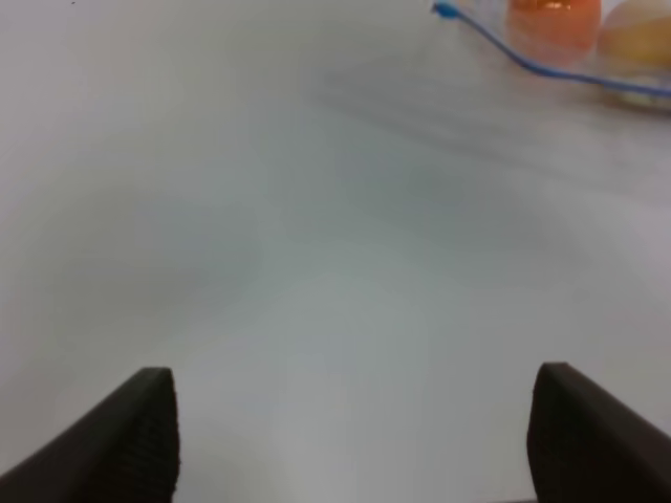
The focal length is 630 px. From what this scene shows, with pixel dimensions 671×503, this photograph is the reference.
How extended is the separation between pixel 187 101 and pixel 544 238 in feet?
0.938

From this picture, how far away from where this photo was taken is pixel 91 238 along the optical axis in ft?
1.360

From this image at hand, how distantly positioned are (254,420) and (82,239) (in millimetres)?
170

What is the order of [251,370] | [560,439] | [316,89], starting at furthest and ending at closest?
[316,89] → [251,370] → [560,439]

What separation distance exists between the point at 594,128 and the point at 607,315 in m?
0.171

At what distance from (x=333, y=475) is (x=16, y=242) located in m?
0.250

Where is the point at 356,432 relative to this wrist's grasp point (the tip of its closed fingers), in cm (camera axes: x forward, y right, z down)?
(22.1, 0.5, 6.5)

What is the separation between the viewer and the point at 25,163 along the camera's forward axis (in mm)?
451

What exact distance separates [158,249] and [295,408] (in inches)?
5.53

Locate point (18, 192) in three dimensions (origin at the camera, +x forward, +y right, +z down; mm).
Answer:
(435, -219, -43)

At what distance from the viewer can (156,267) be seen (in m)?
0.402

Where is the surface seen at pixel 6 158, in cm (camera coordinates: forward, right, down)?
(45.4, -23.6, -6.8)

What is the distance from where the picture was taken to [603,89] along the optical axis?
1.719ft

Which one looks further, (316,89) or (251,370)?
(316,89)

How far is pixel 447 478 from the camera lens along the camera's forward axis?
332mm

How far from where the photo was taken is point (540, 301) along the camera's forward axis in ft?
1.305

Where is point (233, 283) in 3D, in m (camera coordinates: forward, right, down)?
(0.397, -0.068, 0.018)

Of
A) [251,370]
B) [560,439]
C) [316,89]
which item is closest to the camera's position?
[560,439]

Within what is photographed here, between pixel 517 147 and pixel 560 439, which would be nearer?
pixel 560 439

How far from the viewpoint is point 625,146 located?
48.3 cm

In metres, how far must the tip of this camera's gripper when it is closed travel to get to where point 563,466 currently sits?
0.038

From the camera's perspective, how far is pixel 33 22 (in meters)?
0.549

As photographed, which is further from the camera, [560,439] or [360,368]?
[360,368]

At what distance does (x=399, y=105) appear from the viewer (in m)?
0.501

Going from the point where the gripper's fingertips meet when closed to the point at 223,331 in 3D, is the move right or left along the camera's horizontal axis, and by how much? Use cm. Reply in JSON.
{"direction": "left", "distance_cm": 7.3}

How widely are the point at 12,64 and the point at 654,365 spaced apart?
0.517 m

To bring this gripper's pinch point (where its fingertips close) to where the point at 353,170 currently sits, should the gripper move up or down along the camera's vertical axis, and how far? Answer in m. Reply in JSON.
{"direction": "up", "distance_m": 0.092}
